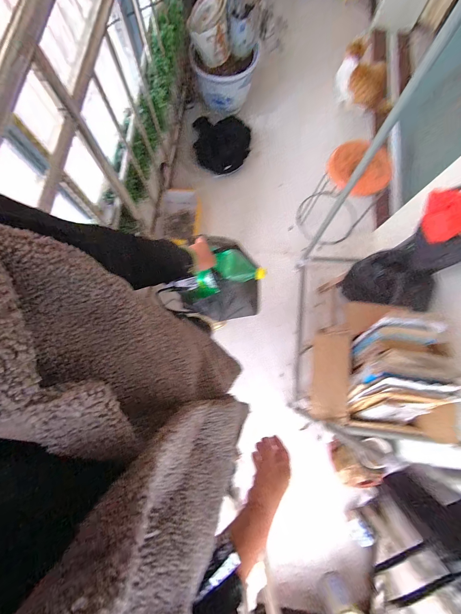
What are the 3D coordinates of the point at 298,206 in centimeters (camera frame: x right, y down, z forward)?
(40.5, -60.1, 145.9)

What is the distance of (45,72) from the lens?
0.529 metres

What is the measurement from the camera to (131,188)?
1.033m

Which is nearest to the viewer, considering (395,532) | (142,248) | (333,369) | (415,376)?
(142,248)

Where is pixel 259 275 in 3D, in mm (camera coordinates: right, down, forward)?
(80, -87, 669)

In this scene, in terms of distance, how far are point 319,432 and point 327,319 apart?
1.846ft

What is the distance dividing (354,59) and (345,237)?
3.470ft

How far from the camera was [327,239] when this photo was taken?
144.2 centimetres

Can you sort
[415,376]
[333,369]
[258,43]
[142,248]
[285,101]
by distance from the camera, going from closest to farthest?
1. [142,248]
2. [415,376]
3. [333,369]
4. [258,43]
5. [285,101]

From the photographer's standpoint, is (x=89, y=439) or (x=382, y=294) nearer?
(x=89, y=439)

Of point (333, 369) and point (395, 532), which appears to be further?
point (395, 532)

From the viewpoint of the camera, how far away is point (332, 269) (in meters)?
1.385

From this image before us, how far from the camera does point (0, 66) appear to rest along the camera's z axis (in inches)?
17.24

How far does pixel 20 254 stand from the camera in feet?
0.503

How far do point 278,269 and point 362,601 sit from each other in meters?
1.453

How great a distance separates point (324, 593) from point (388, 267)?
1.370m

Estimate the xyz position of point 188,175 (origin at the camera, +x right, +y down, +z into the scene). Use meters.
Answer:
(-0.262, -0.829, 1.542)

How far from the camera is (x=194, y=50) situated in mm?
1293

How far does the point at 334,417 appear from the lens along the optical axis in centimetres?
77.3

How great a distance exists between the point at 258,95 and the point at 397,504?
2377mm

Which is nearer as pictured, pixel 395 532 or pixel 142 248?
pixel 142 248

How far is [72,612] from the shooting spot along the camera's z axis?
92 mm

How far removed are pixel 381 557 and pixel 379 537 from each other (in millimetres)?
60
